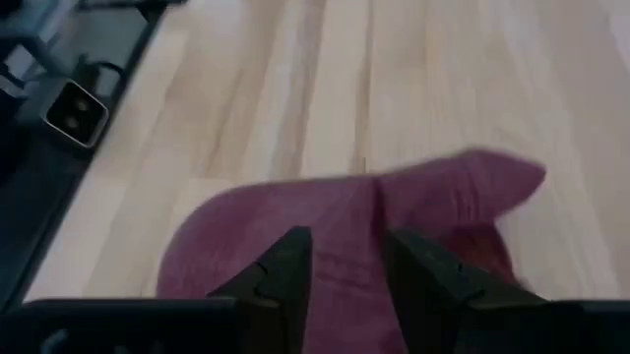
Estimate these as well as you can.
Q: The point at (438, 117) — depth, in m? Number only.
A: 0.245
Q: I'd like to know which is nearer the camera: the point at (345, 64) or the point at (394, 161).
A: point at (394, 161)
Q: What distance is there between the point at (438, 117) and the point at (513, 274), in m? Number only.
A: 0.122
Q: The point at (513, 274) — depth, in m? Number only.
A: 0.184
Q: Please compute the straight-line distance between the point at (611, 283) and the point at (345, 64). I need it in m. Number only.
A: 0.241
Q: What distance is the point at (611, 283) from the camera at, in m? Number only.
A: 0.176
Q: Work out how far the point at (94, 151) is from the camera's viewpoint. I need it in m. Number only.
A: 0.281
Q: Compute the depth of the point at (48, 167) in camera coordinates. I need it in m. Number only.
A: 0.275
